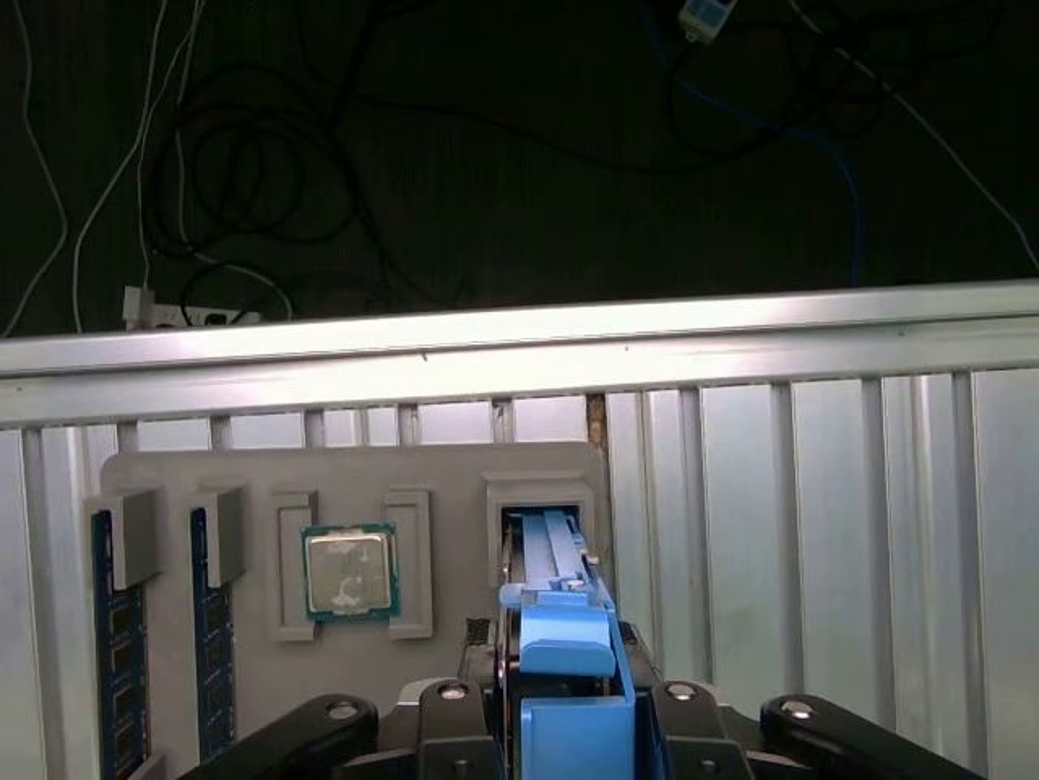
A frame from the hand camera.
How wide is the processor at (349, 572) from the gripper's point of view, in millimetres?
36 millimetres
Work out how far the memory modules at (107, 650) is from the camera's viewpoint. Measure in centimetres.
24.1 centimetres
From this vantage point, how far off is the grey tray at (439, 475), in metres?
0.265 metres
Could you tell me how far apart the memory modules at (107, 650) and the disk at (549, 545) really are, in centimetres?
17.9 centimetres
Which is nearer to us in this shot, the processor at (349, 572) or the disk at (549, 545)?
the disk
